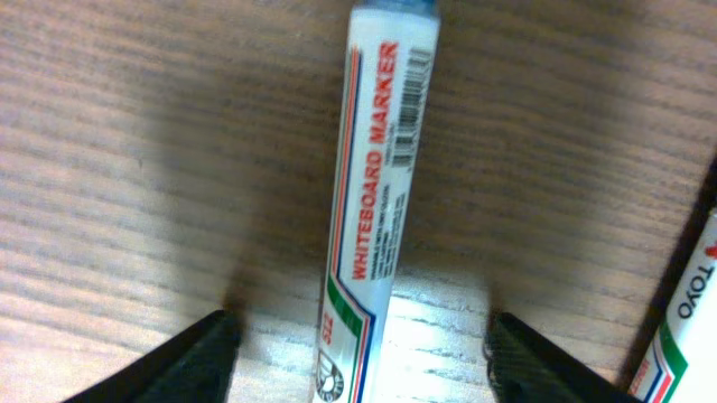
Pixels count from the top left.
Is the point at x=467, y=329 more distant from the camera than 6 in? (Y/N)
N
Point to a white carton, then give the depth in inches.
I'd need a view that shows the white carton, and this one doesn't.
Say how far the point at x=20, y=82 is from the blue-capped whiteboard marker near x=375, y=202.
They're about 3.2 in apart.
Depth to the point at x=689, y=84, please.
3.0 in.
